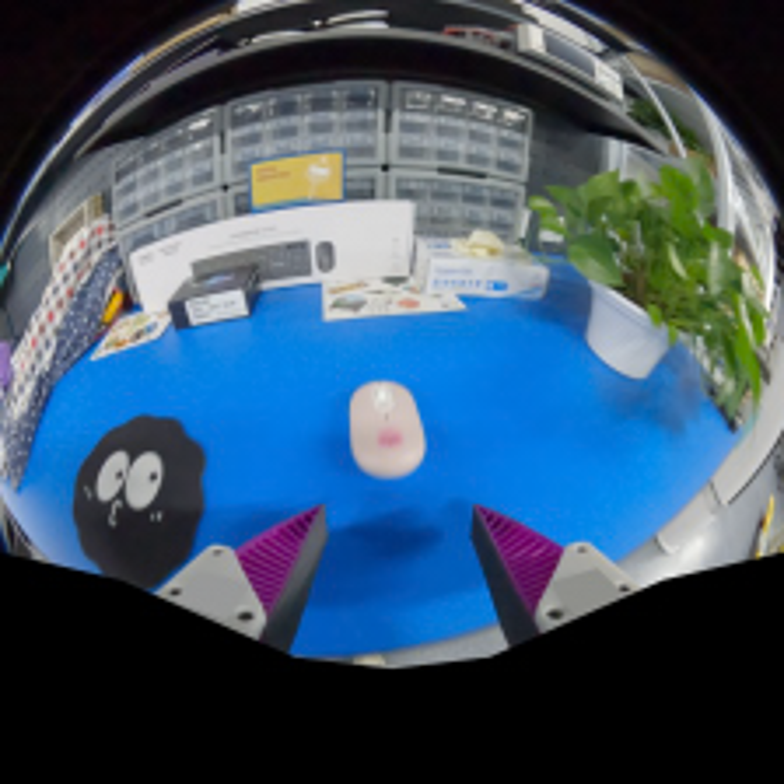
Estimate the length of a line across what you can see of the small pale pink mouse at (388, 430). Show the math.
True size ≈ 5.5 cm
Opposite edges: (351, 430), (421, 430)
Size in pixels = 421 − 351 = 70 px
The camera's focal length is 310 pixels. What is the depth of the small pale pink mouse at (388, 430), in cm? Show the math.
Distance from the camera = focal length × true size ÷ size in pixels = 310 × 5.5 ÷ 70 = 24.4 cm
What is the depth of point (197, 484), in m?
0.217
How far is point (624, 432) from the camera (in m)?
0.273
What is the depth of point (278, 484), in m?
0.229
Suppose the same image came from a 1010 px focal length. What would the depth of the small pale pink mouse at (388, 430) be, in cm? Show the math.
Distance from the camera = focal length × true size ÷ size in pixels = 1010 × 5.5 ÷ 70 = 79.4 cm
